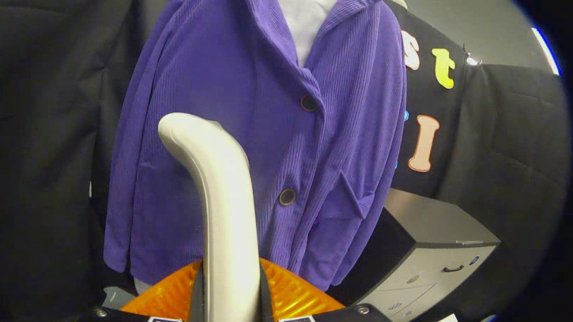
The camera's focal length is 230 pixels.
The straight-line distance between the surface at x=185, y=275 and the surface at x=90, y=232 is 89 centimeters.
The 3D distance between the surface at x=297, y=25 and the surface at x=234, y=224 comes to 26 centimeters.
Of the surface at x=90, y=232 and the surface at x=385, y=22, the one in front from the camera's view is the surface at x=385, y=22.
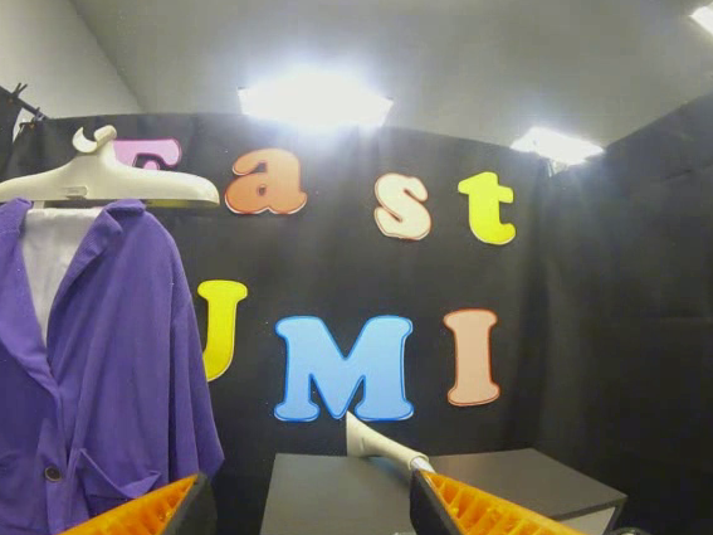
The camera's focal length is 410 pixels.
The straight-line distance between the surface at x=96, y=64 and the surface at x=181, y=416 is 283 centimeters.
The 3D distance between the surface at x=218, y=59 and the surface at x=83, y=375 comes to 307 centimeters.
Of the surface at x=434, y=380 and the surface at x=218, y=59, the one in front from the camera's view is the surface at x=434, y=380.
